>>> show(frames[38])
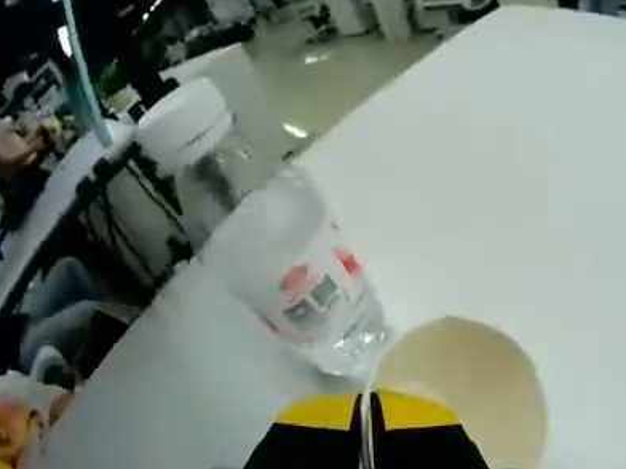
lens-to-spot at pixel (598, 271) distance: 0.162 m
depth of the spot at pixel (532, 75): 0.334 m
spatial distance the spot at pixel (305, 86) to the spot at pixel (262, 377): 2.922 m
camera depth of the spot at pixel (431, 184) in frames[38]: 0.280 m
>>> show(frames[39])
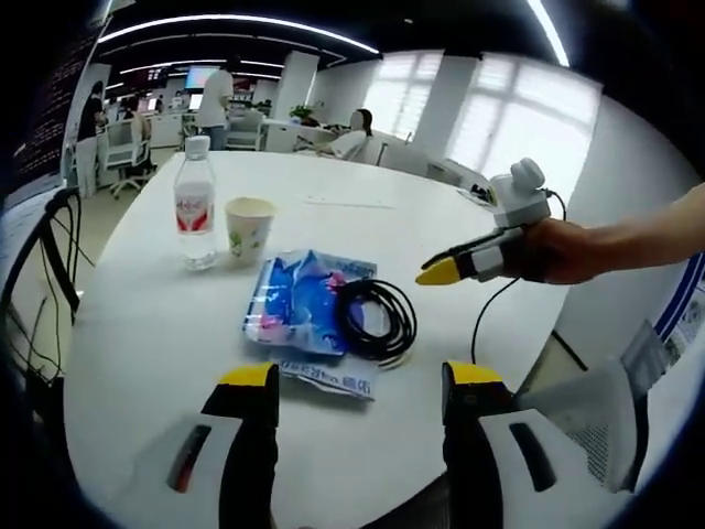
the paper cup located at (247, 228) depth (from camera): 0.275 m
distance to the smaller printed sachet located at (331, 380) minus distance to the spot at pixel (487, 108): -1.948 m
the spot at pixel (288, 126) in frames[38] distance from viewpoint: 2.333 m
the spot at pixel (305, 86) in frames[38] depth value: 2.789 m
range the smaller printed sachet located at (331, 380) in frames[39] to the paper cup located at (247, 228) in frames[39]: 0.210 m
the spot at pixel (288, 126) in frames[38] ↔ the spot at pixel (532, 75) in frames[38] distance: 2.127 m
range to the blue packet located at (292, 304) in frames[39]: 0.234 m
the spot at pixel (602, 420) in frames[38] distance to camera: 0.108 m
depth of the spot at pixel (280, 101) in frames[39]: 4.567 m
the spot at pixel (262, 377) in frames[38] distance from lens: 0.223 m
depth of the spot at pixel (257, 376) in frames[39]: 0.084 m
